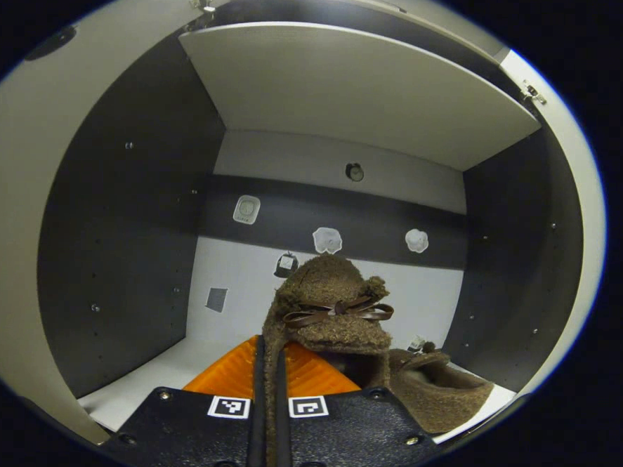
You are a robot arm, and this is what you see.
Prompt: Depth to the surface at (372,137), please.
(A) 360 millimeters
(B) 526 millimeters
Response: A

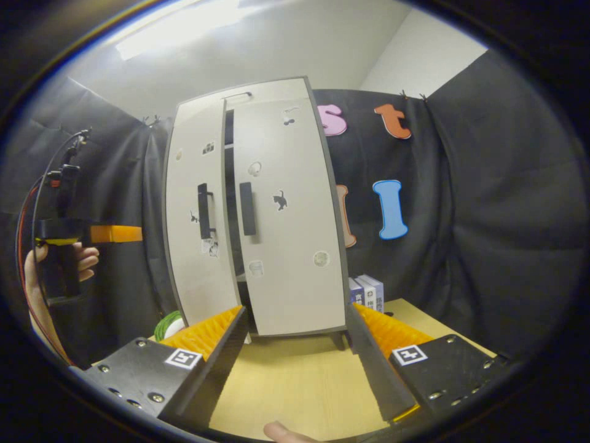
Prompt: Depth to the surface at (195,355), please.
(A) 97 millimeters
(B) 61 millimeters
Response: B

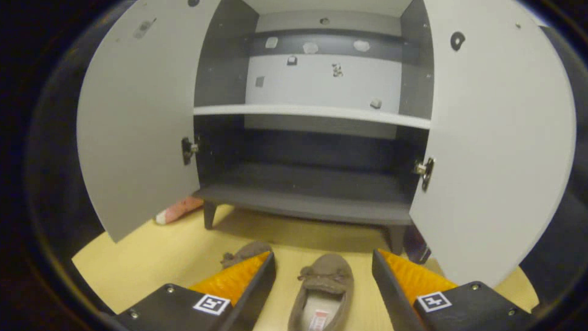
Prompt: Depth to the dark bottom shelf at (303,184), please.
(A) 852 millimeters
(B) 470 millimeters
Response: B

